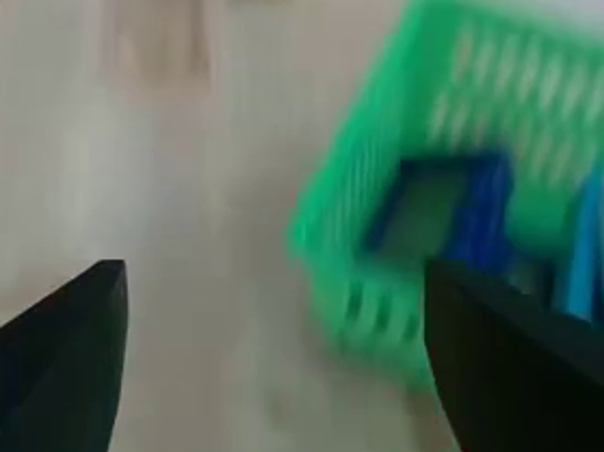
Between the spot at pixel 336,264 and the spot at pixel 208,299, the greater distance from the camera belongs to the spot at pixel 208,299.
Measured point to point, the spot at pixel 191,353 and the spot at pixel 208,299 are 1.8 cm apart.
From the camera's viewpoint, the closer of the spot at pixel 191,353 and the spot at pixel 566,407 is the spot at pixel 566,407.
